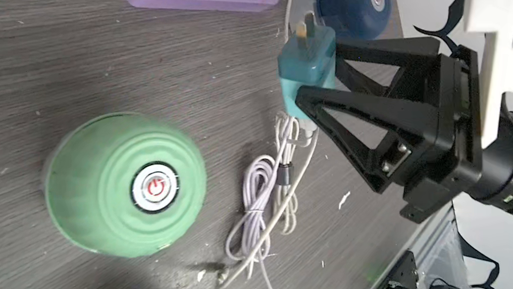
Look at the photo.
Input: Compared to the mint green grinder, is the small teal plug adapter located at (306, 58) more to the left or to the right in this photo?
Output: right
Input: Hey, in this wrist-cam shot, is the small teal plug adapter down or up from the mint green grinder?
Output: up
Input: Is the width of the mint green grinder over 5 in? Return a boolean.
Output: false
